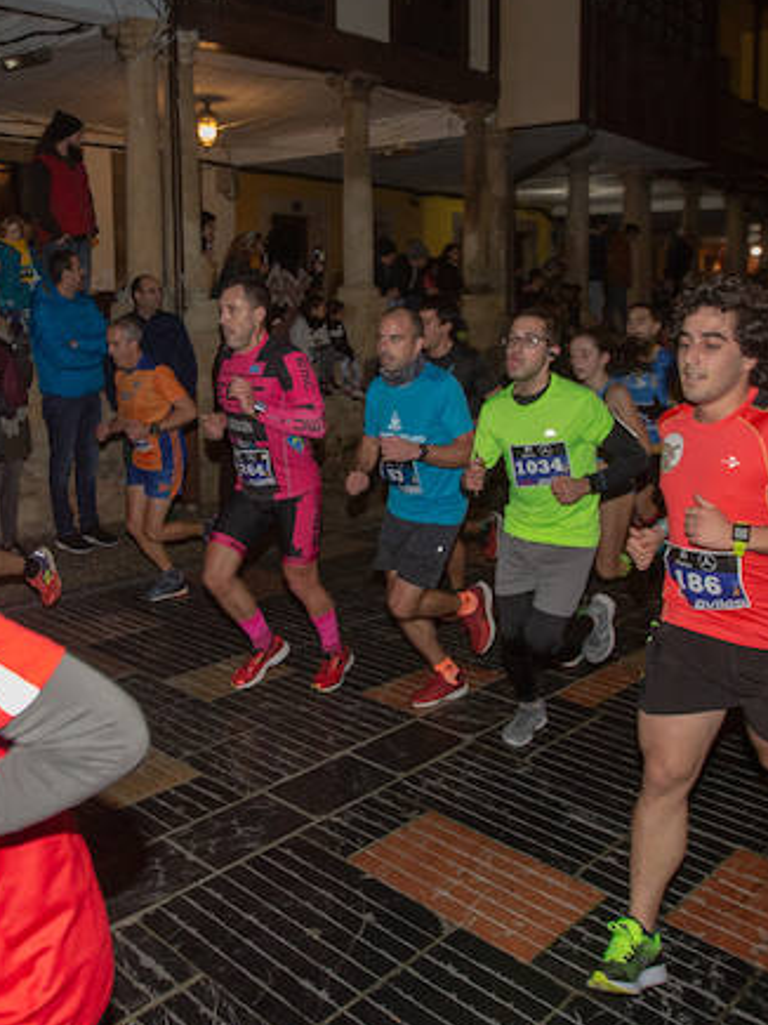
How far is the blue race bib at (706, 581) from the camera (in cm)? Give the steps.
Endpoints: (667, 575), (742, 575)
Real span ≈ 26.6 cm
Span in the image = 742 - 667 = 75 px
Focal length ≈ 920 px
Depth = focal length * real span / span in the image = 920 * 26.6 / 75 = 326.3 cm
